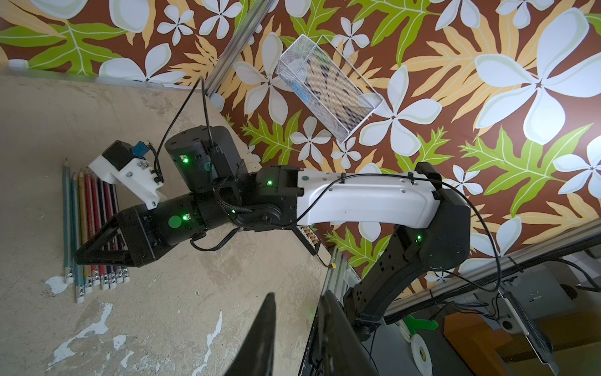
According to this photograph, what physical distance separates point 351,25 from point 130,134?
61.7 centimetres

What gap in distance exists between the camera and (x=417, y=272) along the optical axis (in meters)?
0.332

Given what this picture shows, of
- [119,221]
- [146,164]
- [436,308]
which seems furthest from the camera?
[436,308]

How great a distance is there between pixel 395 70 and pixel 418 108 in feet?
0.384

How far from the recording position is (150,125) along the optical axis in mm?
492

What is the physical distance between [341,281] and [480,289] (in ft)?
1.366

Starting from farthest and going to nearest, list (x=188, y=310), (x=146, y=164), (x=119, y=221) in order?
(x=188, y=310) > (x=146, y=164) > (x=119, y=221)

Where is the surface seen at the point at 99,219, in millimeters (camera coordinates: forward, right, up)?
(318, -301, -47)

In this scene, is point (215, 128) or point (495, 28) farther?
point (495, 28)

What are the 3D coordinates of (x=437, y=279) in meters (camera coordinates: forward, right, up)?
(0.717, 0.470, -0.300)

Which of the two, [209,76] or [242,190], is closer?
[242,190]

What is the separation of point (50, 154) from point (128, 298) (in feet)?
0.785

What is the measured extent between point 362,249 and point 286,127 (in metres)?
0.499

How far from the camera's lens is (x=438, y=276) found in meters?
0.712

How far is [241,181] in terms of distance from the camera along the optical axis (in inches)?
10.76

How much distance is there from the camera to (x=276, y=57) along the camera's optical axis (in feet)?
2.274

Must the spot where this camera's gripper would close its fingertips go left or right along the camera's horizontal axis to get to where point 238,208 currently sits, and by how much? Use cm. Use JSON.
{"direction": "left", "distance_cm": 7.4}

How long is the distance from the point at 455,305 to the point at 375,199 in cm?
68.2

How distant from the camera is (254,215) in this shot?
10.08 inches

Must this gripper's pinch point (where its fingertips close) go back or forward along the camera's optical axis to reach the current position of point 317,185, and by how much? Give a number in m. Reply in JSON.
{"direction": "forward", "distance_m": 0.171}

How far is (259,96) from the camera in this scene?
0.750 m

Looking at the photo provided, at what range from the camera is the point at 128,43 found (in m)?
0.477

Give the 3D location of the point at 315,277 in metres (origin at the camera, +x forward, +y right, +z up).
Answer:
(0.627, 0.050, -0.255)

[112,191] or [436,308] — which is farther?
[436,308]

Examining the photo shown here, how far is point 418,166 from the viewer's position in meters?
0.308

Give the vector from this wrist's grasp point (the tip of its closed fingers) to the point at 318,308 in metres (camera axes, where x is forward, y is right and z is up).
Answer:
(0.468, 0.052, -0.255)

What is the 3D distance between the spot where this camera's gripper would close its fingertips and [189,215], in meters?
0.224
